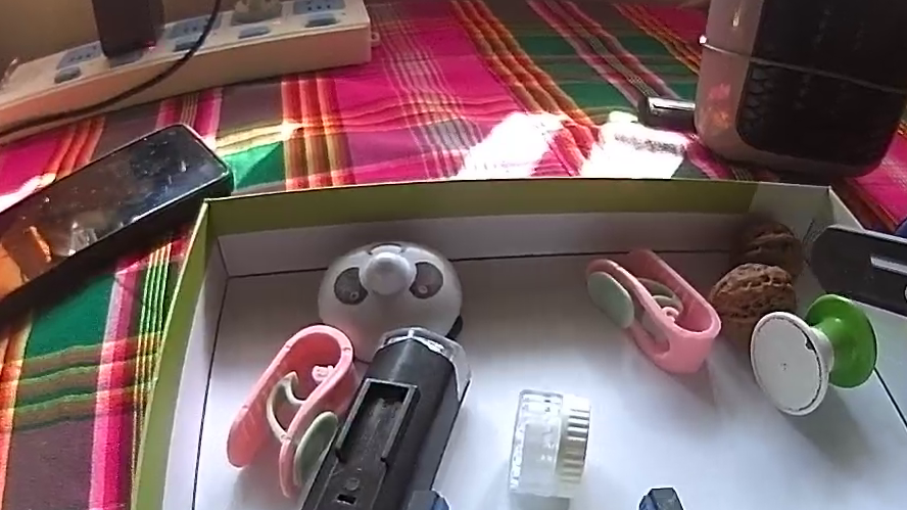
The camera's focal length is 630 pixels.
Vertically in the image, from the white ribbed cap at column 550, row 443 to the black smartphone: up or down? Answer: up
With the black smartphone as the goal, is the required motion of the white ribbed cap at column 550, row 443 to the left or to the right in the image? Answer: left
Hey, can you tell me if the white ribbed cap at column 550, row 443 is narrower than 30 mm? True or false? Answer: true
